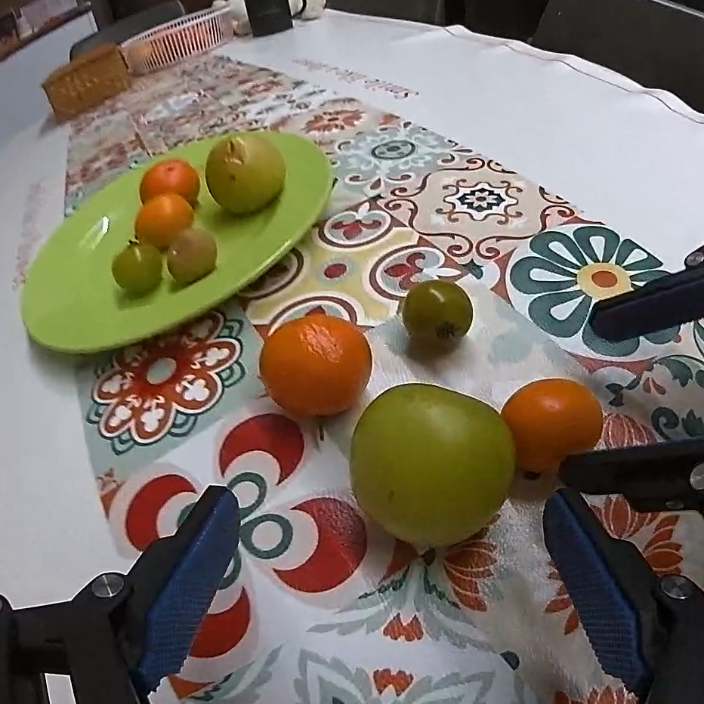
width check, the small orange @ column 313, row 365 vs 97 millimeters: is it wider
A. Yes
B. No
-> B.
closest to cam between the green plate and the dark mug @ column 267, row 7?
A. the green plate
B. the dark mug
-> A.
